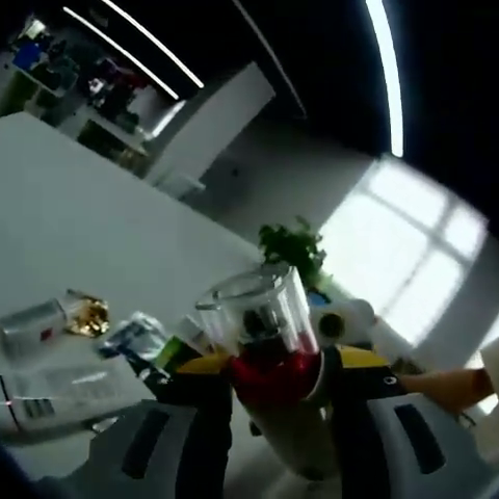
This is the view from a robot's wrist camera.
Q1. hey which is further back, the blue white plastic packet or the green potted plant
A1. The green potted plant

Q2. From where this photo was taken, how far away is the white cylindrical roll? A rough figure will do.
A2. About 21 centimetres

